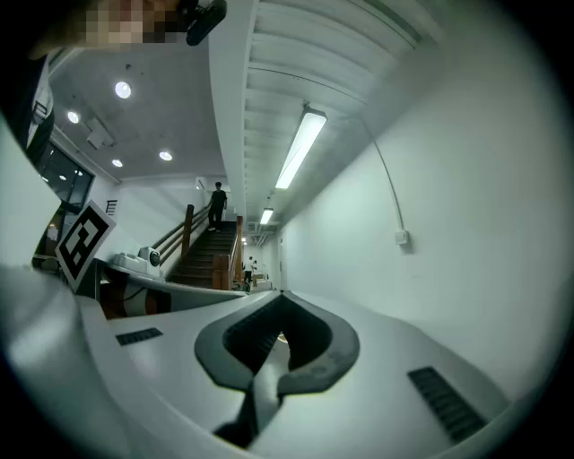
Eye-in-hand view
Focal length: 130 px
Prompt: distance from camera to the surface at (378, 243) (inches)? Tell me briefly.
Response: The depth of the surface at (378, 243) is 38.7 inches.

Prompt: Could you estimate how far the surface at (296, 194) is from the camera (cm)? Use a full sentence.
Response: From where the picture was taken, the surface at (296, 194) is about 296.6 centimeters away.

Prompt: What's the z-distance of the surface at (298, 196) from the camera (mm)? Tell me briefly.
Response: The surface at (298, 196) is at a depth of 2923 millimeters.

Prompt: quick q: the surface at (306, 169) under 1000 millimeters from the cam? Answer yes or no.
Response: no

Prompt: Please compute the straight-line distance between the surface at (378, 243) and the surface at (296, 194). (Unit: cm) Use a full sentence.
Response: A straight line from the surface at (378, 243) to the surface at (296, 194) would be 221.2 centimeters long.

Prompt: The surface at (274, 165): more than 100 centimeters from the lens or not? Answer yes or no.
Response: yes

